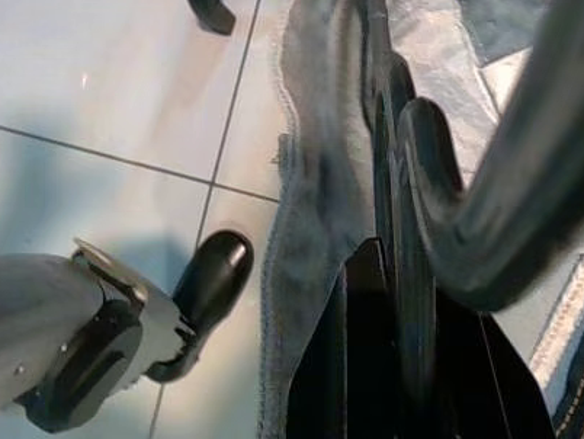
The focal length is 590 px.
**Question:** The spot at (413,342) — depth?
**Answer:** 7.3 cm

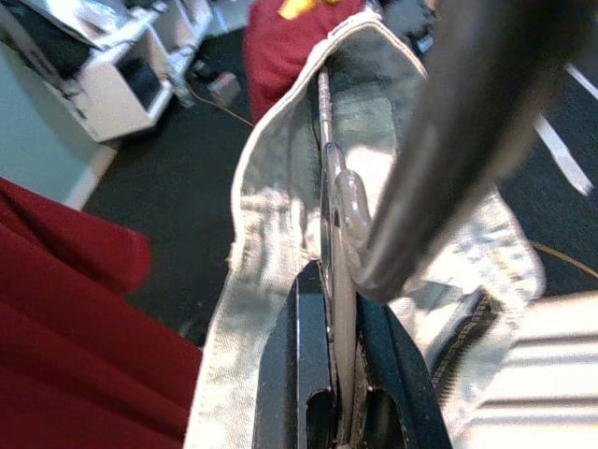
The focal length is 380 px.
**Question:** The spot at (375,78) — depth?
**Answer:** 12.2 cm

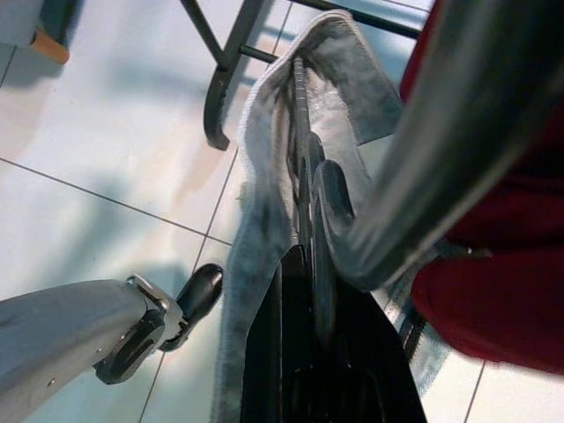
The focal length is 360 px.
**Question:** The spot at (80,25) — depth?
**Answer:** 74.7 cm

